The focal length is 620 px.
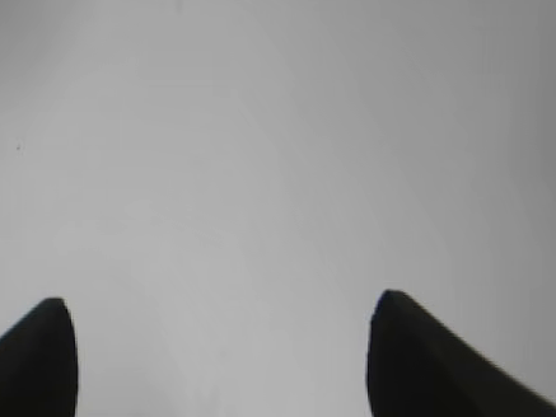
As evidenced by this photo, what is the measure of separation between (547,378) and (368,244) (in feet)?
0.412

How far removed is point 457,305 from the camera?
0.351 metres

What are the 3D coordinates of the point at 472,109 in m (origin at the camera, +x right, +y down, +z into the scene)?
(0.105, -0.054, 0.350)

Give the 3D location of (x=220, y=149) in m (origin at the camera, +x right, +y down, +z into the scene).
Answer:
(-0.031, -0.032, 0.332)

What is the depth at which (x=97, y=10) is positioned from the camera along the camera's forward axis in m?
0.321

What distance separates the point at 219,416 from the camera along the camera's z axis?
0.334 meters

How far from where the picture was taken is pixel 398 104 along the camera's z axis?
0.345 metres

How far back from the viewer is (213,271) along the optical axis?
1.091 feet

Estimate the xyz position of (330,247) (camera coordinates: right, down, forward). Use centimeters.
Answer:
(2.8, 2.1, 34.1)

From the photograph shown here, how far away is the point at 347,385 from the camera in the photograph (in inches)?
13.54

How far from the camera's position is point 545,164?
0.357 metres

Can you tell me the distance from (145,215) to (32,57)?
0.100 meters

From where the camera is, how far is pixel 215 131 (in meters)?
0.331

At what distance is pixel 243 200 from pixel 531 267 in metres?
0.163

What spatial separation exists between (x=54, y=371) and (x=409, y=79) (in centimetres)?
28.3

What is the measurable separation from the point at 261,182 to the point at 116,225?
0.264ft

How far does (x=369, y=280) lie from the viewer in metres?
0.345

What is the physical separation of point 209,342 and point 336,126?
0.135 m
